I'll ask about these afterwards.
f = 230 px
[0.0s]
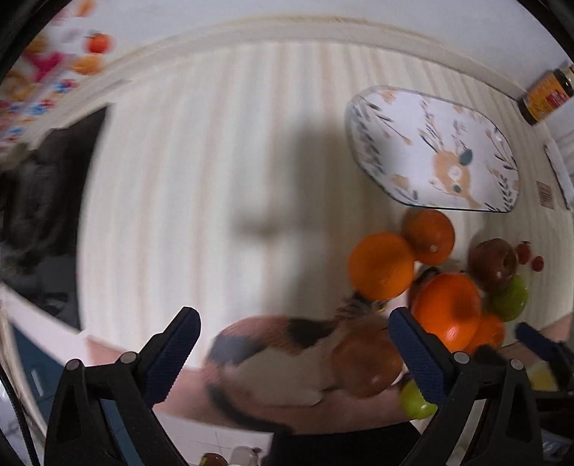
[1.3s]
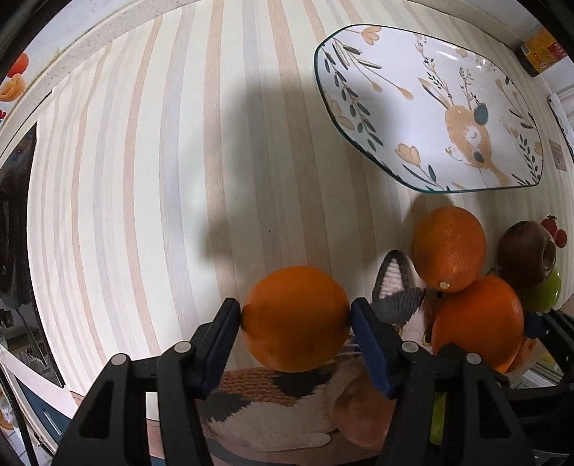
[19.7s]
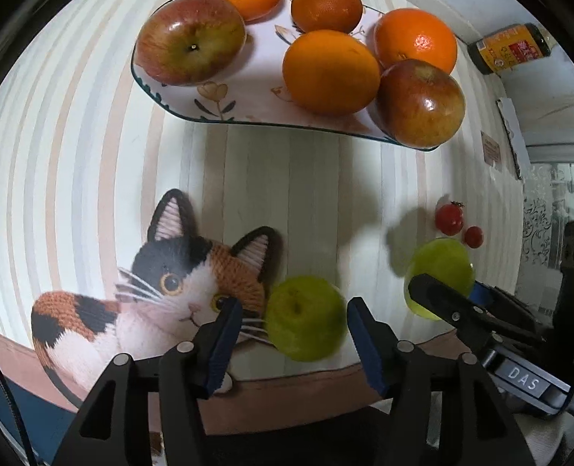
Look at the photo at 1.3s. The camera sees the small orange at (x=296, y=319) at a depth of 9.6cm.
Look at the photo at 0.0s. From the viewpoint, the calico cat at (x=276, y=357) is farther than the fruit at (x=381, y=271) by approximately 4.0cm.
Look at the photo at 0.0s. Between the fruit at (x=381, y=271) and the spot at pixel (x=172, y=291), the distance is 22.2cm.
